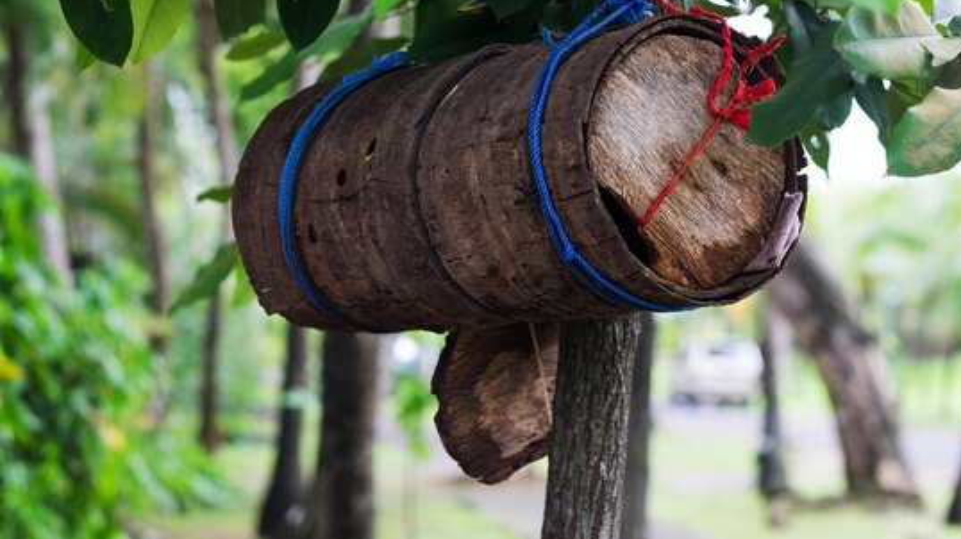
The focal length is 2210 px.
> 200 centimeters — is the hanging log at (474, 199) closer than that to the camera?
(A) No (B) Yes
B
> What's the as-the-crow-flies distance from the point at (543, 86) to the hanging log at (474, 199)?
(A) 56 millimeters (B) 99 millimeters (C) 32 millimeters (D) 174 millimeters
B
